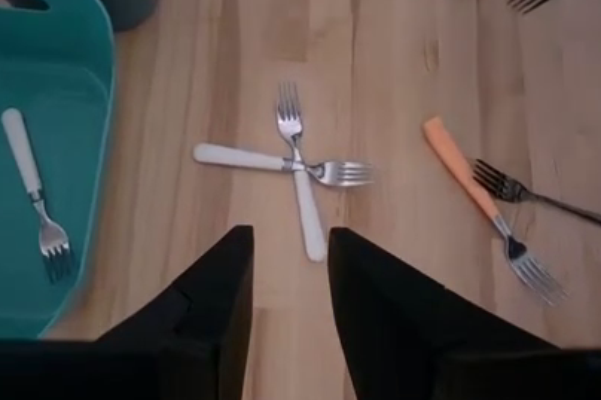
the white handle at 12,122 from gripper fingertips (meters) ... 0.412
the dark fork at 502,186 from gripper fingertips (meters) ... 0.424
the orange handle at 436,134 from gripper fingertips (meters) ... 0.400
